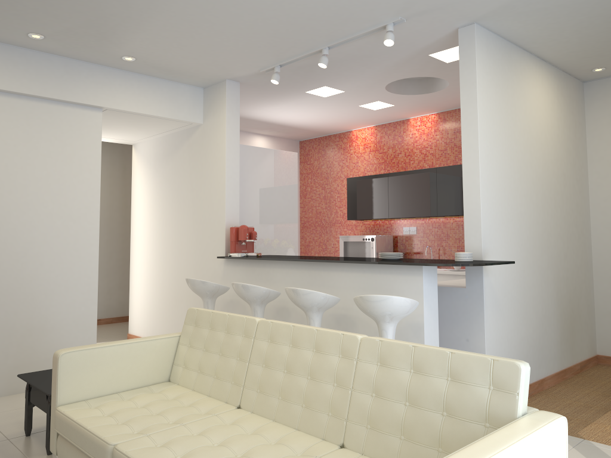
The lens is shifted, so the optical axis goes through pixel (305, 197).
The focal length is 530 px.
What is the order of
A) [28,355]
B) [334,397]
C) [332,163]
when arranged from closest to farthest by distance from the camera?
[334,397], [28,355], [332,163]

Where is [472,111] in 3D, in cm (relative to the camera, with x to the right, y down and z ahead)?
(139, -72, 440)

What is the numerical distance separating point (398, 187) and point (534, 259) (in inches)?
111

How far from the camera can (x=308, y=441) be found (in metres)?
2.46

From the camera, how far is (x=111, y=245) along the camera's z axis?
9.00 meters

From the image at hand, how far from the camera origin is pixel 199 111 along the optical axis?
6229mm

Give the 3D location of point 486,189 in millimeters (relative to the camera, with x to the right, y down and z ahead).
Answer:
(1500, -70, 4375)

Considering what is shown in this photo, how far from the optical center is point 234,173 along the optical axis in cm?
594

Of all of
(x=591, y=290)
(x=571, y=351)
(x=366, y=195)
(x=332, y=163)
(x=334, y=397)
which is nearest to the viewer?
(x=334, y=397)

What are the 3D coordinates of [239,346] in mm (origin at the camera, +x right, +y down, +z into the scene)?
(-389, 880, 3119)

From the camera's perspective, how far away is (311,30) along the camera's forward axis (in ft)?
15.0

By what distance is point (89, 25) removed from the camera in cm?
444

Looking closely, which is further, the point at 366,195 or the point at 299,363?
the point at 366,195

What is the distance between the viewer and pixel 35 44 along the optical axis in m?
4.86

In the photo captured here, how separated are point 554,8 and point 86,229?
4.70m

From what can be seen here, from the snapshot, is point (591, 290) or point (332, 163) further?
point (332, 163)

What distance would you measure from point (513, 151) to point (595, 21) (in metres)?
1.24

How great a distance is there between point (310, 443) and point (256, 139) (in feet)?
22.7

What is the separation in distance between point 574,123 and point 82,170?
527 centimetres

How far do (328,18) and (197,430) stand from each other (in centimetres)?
322

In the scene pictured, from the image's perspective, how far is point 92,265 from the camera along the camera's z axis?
5341 millimetres

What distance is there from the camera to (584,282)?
5.74 m

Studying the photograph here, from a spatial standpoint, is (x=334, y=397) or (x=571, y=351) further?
(x=571, y=351)
